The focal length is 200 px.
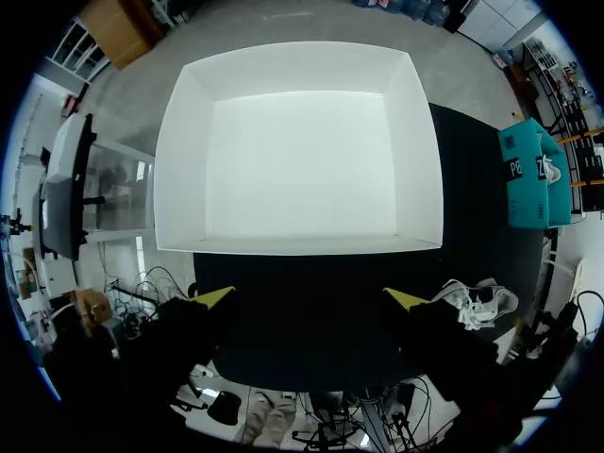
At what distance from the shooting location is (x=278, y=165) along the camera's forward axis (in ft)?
1.143

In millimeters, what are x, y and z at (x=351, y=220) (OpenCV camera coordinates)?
(81, -4, 349)

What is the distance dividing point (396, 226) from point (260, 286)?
280mm

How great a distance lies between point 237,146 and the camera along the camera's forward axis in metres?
0.349

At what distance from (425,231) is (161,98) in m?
2.107

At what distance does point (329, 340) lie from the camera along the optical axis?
1.170 feet

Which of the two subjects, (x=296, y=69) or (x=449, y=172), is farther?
(x=449, y=172)

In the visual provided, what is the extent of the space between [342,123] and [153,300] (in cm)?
168.8

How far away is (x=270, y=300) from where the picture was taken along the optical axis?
357 mm

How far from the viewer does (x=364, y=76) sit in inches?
11.56

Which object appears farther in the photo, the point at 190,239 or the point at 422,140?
the point at 190,239

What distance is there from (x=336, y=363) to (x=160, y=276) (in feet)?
4.641

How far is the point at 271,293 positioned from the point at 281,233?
0.116 meters

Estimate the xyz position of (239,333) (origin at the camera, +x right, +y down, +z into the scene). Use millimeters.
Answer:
(-143, 237, 361)

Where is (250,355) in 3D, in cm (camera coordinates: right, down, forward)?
(-12.4, 29.8, 36.1)

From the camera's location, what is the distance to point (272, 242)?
0.318 metres

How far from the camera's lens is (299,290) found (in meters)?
0.355

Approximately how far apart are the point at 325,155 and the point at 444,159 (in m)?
0.272

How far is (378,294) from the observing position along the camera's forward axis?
1.156ft

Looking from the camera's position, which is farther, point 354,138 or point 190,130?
point 354,138

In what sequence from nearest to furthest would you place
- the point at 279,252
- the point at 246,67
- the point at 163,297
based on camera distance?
1. the point at 279,252
2. the point at 246,67
3. the point at 163,297

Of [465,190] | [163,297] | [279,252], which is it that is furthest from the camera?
[163,297]

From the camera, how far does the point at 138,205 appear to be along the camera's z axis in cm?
113.4
